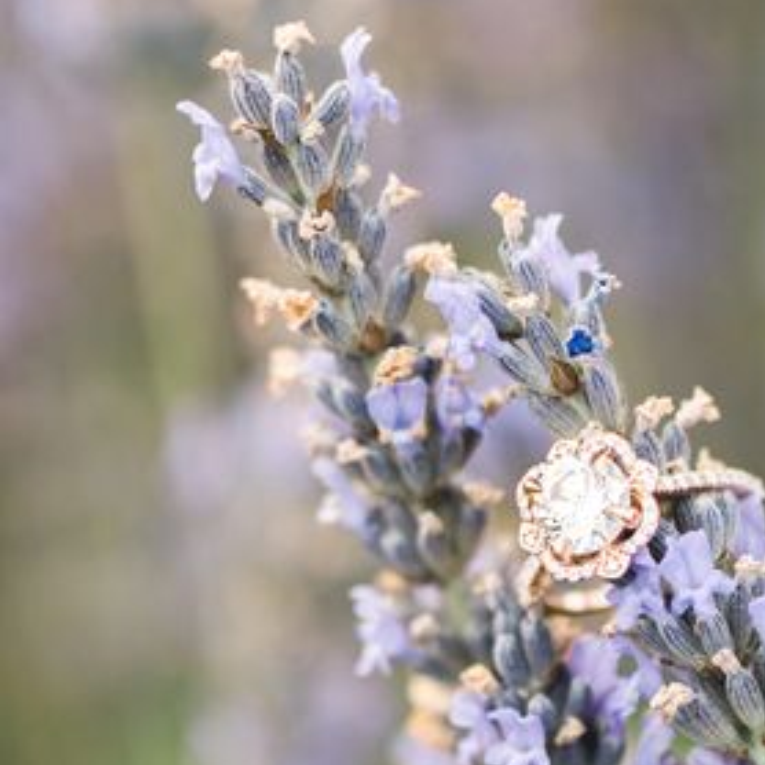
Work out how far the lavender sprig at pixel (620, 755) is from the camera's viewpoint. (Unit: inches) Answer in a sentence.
The lavender sprig at pixel (620, 755) appears at a camera distance of 10.8 in.
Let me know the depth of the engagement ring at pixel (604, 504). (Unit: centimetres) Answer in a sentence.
The engagement ring at pixel (604, 504) appears at a camera distance of 25.0 cm.
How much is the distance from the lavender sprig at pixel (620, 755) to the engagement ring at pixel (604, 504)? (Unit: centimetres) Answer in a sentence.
From the lavender sprig at pixel (620, 755) to the engagement ring at pixel (604, 504) it is 3.1 cm.
